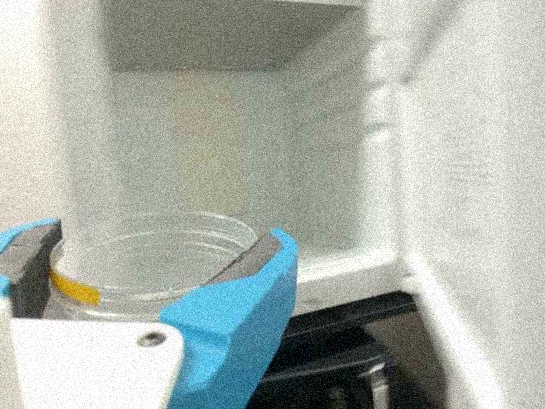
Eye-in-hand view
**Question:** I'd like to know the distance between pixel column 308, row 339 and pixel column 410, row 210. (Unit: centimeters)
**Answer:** Roughly 15.4cm.

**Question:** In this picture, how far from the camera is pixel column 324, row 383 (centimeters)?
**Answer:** It's 33.2cm away.

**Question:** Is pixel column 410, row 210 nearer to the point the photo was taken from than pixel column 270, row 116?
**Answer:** Yes.

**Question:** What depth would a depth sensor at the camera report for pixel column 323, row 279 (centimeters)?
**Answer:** About 35.8cm from the camera.

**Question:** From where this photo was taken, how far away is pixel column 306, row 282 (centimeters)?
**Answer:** Roughly 35.4cm.

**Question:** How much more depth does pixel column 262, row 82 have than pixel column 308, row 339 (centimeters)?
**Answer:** About 22.2cm.

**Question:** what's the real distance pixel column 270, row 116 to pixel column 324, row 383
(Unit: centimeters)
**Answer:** Around 38.4cm.

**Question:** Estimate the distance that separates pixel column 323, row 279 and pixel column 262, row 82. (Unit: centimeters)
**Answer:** Roughly 33.7cm in a straight line.

